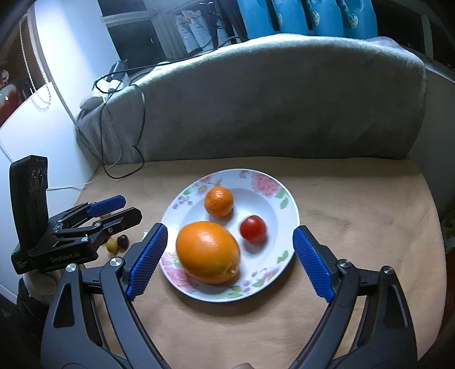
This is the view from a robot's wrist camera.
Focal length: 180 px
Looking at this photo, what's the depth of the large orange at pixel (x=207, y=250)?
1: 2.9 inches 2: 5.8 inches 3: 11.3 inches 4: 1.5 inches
2
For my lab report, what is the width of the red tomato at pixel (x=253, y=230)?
1.1 inches
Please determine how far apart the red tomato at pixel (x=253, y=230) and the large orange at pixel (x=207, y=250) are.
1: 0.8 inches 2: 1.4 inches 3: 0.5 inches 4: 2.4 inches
4
